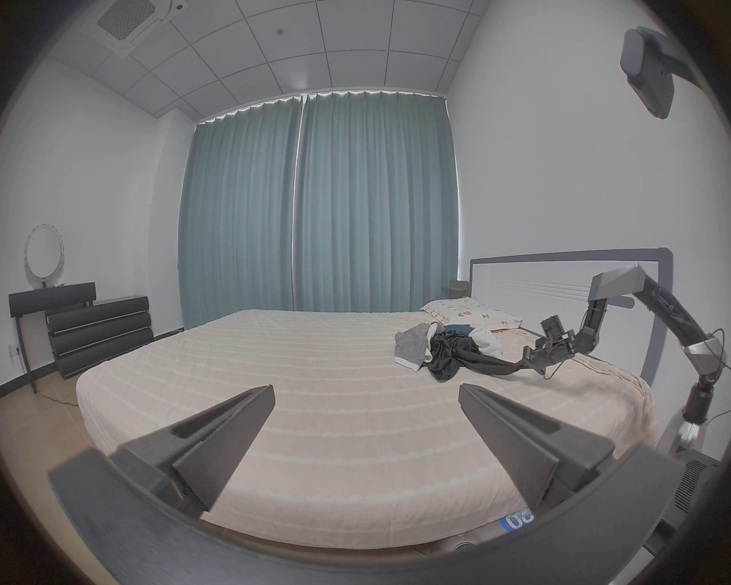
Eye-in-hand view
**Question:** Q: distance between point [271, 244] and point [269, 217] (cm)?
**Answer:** About 29.2 centimetres.

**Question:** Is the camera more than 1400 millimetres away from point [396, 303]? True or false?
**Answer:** True.

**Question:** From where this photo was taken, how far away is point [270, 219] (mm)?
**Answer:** About 1884 millimetres.

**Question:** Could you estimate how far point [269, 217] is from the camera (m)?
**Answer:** About 1.881 metres.

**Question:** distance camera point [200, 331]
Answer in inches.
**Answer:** About 37.2 inches.

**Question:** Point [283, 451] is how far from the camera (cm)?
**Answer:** About 30.6 centimetres.

